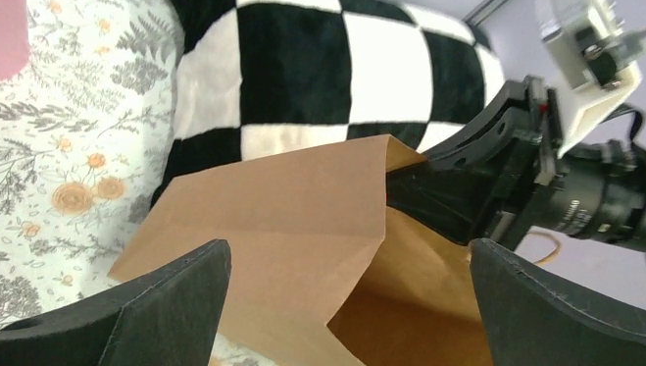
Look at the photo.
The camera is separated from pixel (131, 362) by 0.09m.
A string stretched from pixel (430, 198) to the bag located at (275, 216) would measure 0.10m.
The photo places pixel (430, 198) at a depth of 0.27m.
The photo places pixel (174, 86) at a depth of 0.63m.
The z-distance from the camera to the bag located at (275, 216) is 0.28m.
